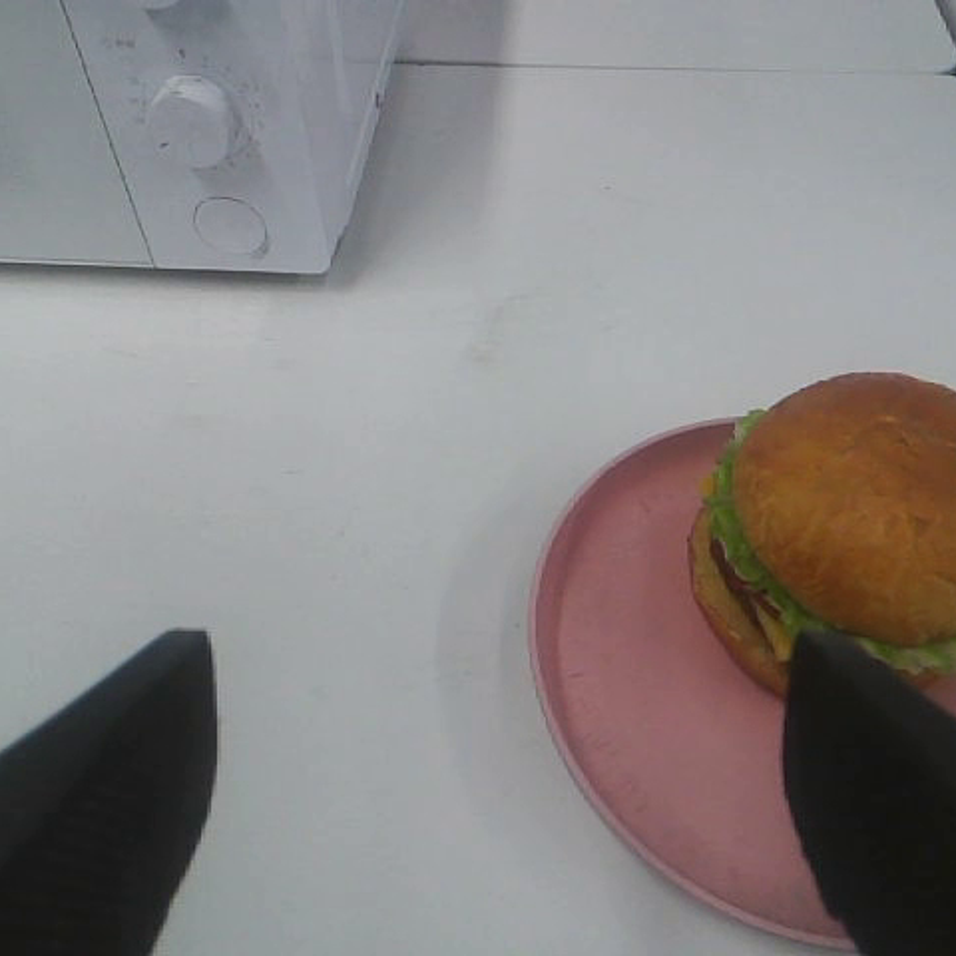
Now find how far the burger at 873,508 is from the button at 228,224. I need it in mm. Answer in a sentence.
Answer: The 3D distance between the button at 228,224 and the burger at 873,508 comes to 340 mm.
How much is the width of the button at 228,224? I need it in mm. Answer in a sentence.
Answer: Width-wise, the button at 228,224 comes in at 36 mm.
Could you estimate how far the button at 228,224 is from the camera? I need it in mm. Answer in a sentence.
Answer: The photo places the button at 228,224 at a depth of 497 mm.
